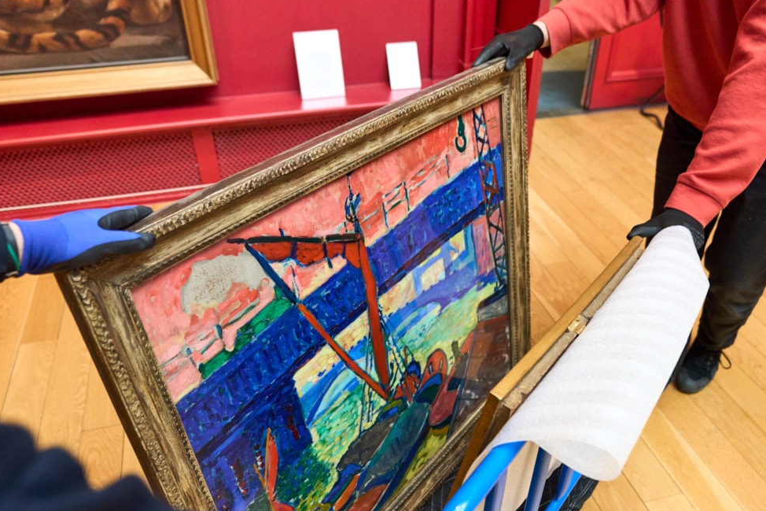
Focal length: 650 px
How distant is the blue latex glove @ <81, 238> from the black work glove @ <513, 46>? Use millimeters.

Looks like 1112 millimeters.

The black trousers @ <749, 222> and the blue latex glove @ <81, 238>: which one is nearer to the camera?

The blue latex glove is closer to the camera.

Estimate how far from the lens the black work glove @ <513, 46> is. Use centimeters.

Approximately 154.5 centimeters.

